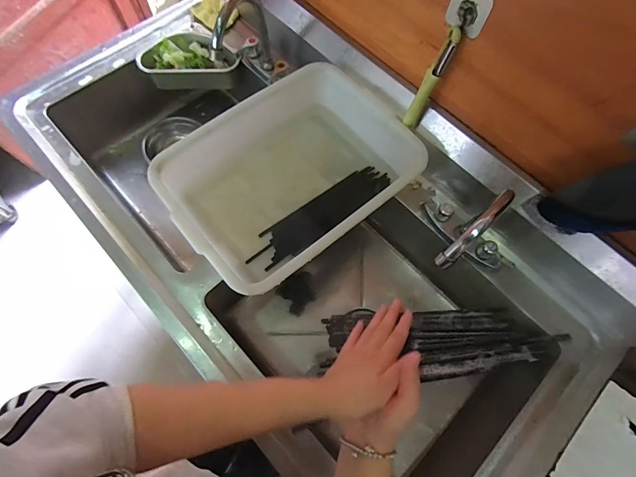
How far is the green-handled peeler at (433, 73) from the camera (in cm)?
55.3
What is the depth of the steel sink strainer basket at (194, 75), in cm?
83.4
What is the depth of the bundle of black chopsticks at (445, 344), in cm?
40.0
